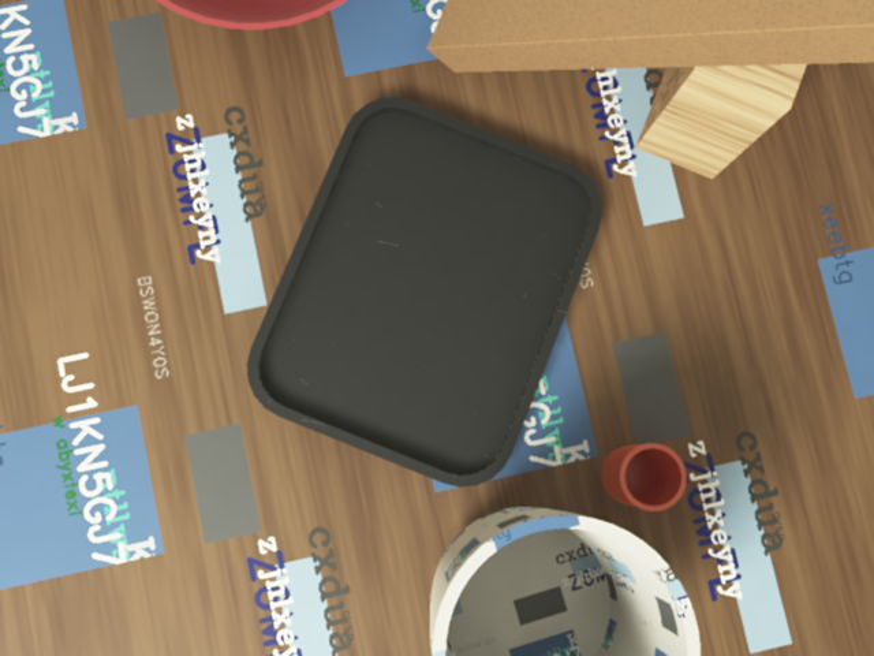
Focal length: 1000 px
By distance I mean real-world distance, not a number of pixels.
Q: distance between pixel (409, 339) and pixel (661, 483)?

14.2 cm

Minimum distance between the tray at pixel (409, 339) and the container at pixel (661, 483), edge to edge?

4.5 cm

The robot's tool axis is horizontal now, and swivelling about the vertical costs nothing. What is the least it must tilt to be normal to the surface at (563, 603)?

90 degrees

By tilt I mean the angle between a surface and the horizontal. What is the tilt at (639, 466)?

0 degrees

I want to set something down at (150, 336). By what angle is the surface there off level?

0 degrees

